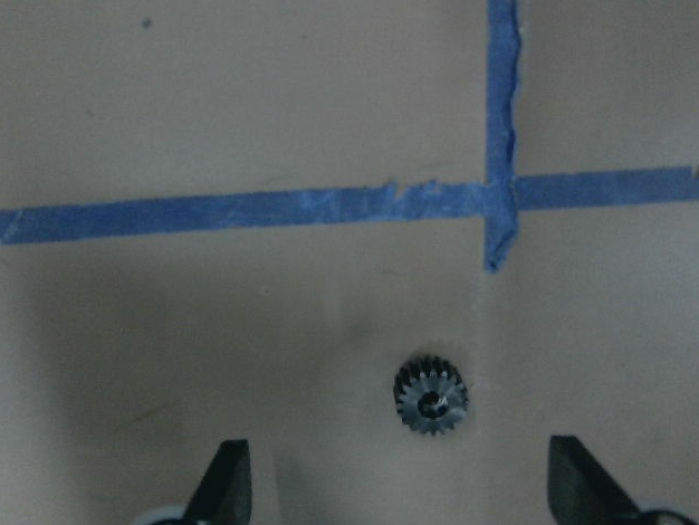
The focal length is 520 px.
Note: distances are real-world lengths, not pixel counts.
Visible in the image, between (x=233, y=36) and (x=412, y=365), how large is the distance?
106 mm

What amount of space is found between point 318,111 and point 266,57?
0.02 metres

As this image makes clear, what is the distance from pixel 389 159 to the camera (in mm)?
144

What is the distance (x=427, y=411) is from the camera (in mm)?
157

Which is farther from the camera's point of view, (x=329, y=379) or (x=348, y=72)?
(x=329, y=379)

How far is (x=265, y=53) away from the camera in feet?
0.45

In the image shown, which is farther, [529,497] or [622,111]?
[529,497]

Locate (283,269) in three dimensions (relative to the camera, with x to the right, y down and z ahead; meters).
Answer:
(-0.019, 0.002, 0.151)

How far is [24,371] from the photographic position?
6.22 inches

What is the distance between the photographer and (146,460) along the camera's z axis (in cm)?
16.7

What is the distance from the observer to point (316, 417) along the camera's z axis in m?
0.16

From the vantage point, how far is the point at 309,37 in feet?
0.44

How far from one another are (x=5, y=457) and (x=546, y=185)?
7.36 inches

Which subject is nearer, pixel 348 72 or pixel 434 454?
pixel 348 72

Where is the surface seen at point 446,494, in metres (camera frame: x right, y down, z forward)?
(0.032, 0.078, 0.172)

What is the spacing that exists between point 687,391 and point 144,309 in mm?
172

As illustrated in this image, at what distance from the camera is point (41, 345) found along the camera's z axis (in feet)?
0.51

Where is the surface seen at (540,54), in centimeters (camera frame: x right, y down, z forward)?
(5.1, -5.6, 13.7)

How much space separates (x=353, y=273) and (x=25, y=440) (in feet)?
0.38

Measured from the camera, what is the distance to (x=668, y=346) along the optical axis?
0.524 ft

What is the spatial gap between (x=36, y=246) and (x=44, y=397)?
0.157ft
